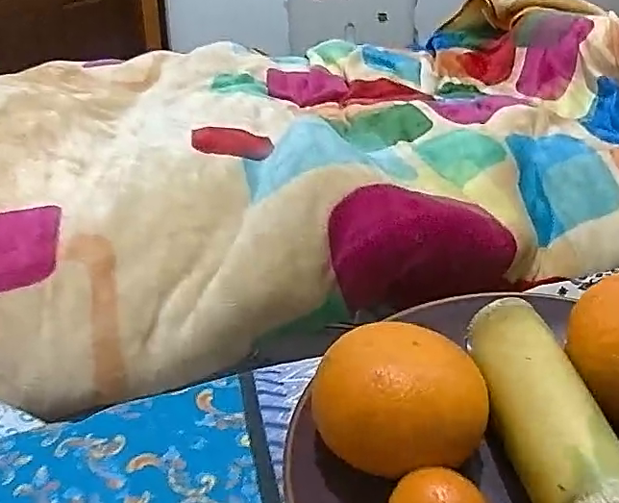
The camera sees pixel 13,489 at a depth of 21 centimeters.
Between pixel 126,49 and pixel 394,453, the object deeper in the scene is pixel 126,49.
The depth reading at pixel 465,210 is 44 centimeters.
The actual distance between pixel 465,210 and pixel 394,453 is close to 29 centimeters.
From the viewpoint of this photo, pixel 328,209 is 43 centimeters away.
